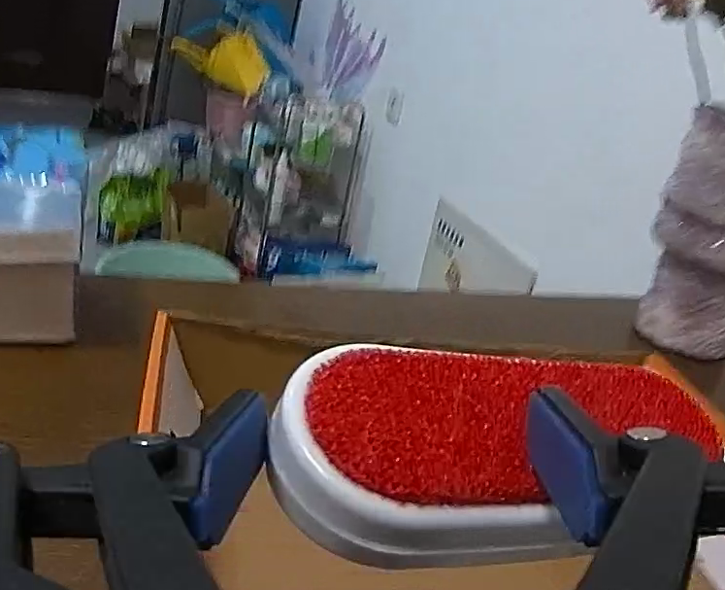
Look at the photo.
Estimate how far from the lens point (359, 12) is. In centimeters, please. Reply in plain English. Measured from the camera, point (359, 12) is 221.2 centimeters away.
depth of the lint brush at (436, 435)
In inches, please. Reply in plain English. In this image, the depth of the lint brush at (436, 435) is roughly 5.7 inches.
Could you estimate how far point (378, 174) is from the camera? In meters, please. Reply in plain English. Point (378, 174) lies at roughly 2.017 meters from the camera.
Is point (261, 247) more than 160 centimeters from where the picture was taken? Yes.
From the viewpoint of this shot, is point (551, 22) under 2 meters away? Yes.
